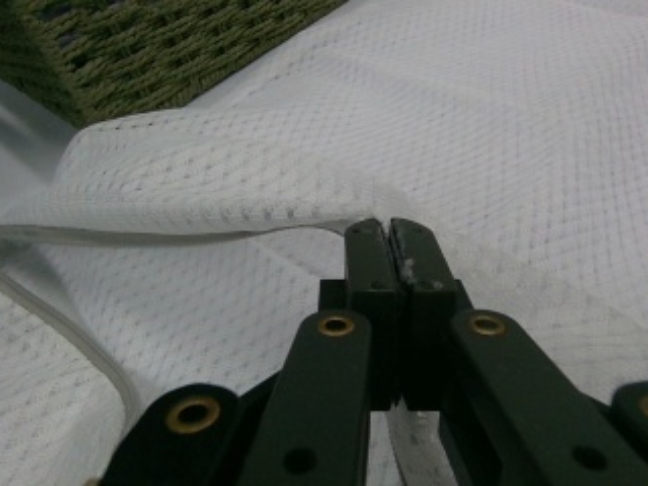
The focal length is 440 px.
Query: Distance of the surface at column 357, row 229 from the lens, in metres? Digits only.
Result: 0.111
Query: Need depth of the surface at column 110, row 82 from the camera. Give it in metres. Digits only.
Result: 0.238
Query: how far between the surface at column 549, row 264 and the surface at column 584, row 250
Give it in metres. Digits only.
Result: 0.016
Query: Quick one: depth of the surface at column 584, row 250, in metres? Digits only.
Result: 0.168
